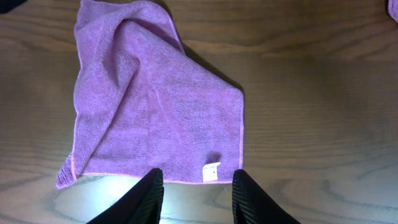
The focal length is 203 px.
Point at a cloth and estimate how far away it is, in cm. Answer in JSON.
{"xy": [156, 106], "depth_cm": 28.5}
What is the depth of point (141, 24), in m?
0.28
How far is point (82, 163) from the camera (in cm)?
27.0
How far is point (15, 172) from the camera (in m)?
0.29
